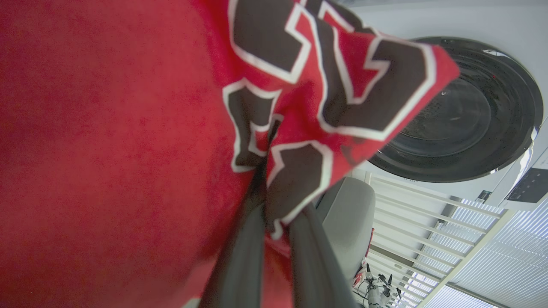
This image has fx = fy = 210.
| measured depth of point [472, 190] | 66 centimetres |
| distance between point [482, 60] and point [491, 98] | 11 centimetres |
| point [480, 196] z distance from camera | 65 centimetres |
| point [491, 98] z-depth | 48 centimetres |
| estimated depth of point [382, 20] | 49 centimetres |
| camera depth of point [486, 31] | 41 centimetres |
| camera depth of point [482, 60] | 44 centimetres |
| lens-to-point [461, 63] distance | 46 centimetres |
